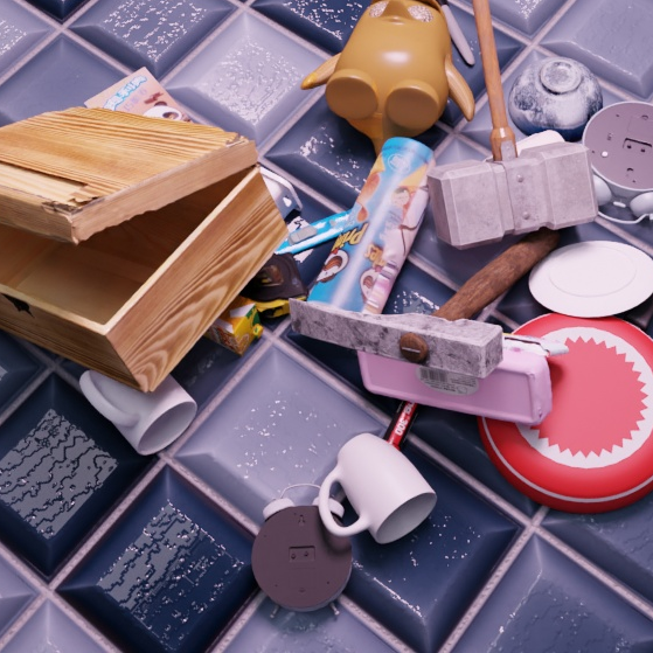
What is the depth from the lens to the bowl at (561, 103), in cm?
126.5
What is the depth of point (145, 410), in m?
1.03
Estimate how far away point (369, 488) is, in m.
0.99
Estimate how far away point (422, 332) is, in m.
1.08
